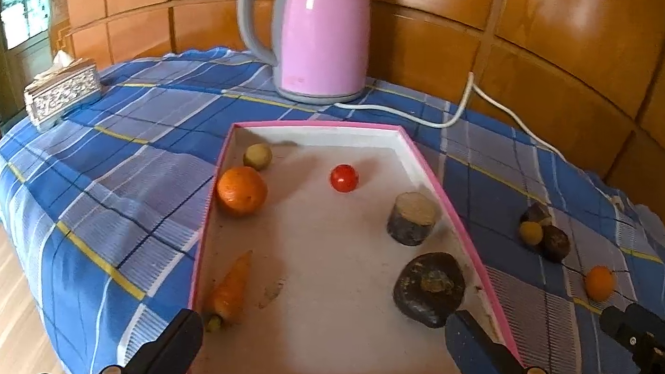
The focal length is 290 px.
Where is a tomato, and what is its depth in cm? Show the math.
Position in the image: (343, 178)
Opposite edges: (329, 178), (358, 178)
Size in pixels = 358 − 329 = 29 px
Real size ≈ 2.6 cm
Depth = focal length × real size / size in pixels = 290 × 2.6 / 29 = 26.0 cm
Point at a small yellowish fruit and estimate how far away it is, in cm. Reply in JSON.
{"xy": [257, 156], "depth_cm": 26.3}
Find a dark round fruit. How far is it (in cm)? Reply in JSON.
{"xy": [429, 288], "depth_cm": 17.0}
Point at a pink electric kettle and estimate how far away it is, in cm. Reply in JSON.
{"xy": [320, 22], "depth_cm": 31.3}
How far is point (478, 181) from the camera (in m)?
0.314
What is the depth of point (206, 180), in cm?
26.5
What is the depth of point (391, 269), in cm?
21.0
